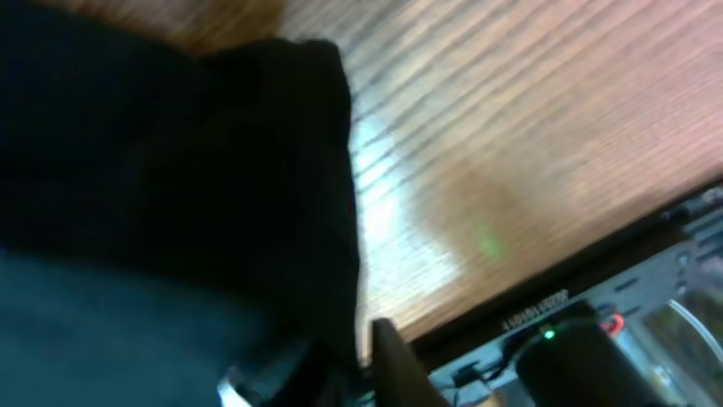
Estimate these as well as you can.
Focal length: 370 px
tool tip to the dark fabric near (176, 167) = 3.7in
